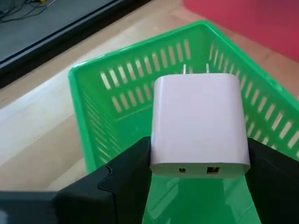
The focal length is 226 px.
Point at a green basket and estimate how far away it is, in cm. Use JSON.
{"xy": [120, 85], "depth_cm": 17.8}
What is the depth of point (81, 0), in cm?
221.1
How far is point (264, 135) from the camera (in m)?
0.146
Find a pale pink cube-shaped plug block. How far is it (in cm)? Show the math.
Position in the image: (200, 123)
Opposite edges: (200, 74), (200, 177)
Apparent span = 177 − 74 = 103 px
True span ≈ 4.7 cm
Distance from the camera = focal length × true span / apparent span = 226 × 4.7 / 103 = 10.3 cm
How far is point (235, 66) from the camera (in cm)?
15.4
